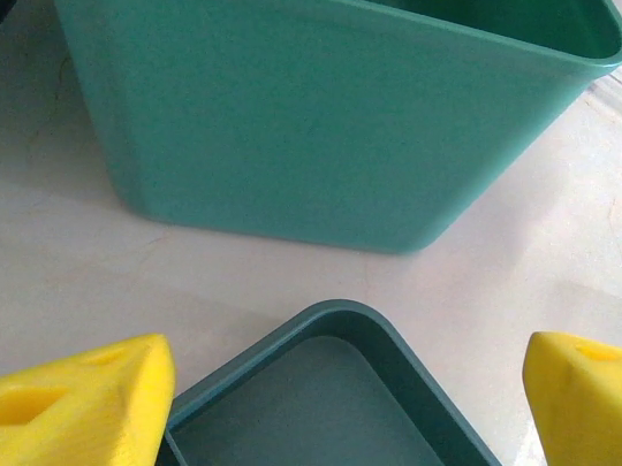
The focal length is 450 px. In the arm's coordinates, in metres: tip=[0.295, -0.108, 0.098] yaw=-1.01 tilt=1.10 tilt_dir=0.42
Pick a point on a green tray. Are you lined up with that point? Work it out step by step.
Green tray: pixel (263, 106)
Where the gripper would land if it went straight down: (290, 422)
Offset right in the picture ≈ -0.025 m
Offset up in the picture ≈ 0.064 m
Picture right, in the arm's axes = (cos(yaw), sin(yaw)) = (cos(-1.01), sin(-1.01)) = (0.532, -0.847)
Picture up, in the arm's axes = (-sin(yaw), cos(yaw)) = (0.847, 0.532)
Move = offset right × picture right + offset up × picture up = -0.025 × (0.532, -0.847) + 0.064 × (0.847, 0.532) = (0.041, 0.055) m
New position = tip + move = (0.295, -0.108) + (0.041, 0.055) = (0.336, -0.053) m
Length of the move = √(0.041² + 0.055²) = 0.069 m
Lined up (within 0.02 m)? 0.069 ≥ 0.02, so no
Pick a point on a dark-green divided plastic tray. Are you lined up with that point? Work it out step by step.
Dark-green divided plastic tray: pixel (332, 391)
Where the gripper would land if it went straight down: (290, 422)
Offset right in the picture ≈ 0.015 m
Offset up in the picture ≈ 0.011 m
Picture right, in the arm's axes = (cos(yaw), sin(yaw)) = (cos(-1.01), sin(-1.01)) = (0.532, -0.847)
Picture up, in the arm's axes = (-sin(yaw), cos(yaw)) = (0.847, 0.532)
Move = offset right × picture right + offset up × picture up = 0.015 × (0.532, -0.847) + 0.011 × (0.847, 0.532) = (0.017, -0.007) m
New position = tip + move = (0.295, -0.108) + (0.017, -0.007) = (0.312, -0.115) m
Length of the move = √(0.017² + (-0.007)²) = 0.018 m
Lined up (within 0.02 m)? 0.018 < 0.02, so yes
